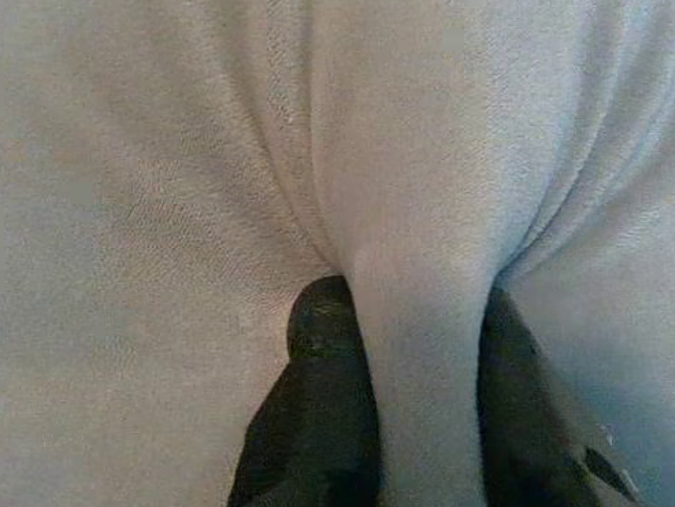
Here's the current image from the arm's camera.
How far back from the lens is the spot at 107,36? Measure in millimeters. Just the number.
99

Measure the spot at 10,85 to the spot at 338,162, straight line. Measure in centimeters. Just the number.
6

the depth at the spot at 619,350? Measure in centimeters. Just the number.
10

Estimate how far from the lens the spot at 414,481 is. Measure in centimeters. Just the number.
6

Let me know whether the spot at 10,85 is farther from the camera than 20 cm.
no

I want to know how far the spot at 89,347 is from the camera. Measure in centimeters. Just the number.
10

